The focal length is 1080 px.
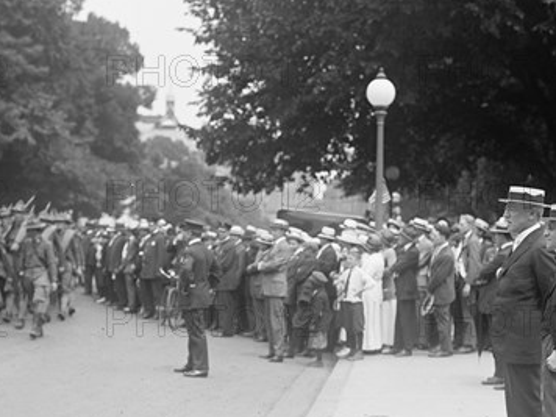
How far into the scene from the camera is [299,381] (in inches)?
545

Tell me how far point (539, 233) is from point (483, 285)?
6051 mm

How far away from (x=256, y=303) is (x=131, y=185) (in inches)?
1289

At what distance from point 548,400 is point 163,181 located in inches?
1753

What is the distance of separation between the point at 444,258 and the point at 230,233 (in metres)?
6.13

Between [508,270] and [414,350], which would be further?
[414,350]

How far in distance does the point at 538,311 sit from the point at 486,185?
111 feet

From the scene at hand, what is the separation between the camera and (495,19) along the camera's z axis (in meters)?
24.0

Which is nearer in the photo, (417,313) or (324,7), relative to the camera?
(417,313)

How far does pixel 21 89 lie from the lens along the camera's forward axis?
4487 cm

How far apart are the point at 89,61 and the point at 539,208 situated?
50899 mm

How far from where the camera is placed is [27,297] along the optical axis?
18894 millimetres

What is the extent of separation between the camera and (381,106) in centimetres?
1870

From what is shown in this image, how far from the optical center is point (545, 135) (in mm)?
33487

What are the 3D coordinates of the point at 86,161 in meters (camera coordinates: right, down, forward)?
(-9.17, -2.24, 51.86)

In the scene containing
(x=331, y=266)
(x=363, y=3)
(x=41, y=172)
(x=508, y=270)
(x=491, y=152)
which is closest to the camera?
(x=508, y=270)

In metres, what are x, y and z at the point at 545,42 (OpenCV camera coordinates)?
(6.19, -3.82, 25.32)

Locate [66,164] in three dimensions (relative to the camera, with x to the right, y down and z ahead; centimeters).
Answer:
(-934, -193, 4772)

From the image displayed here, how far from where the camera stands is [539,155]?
1283 inches

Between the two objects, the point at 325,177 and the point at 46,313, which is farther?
the point at 325,177

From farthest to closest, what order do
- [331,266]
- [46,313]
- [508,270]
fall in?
1. [46,313]
2. [331,266]
3. [508,270]

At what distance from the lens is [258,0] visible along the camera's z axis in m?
29.2

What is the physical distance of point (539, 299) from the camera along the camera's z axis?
306 inches
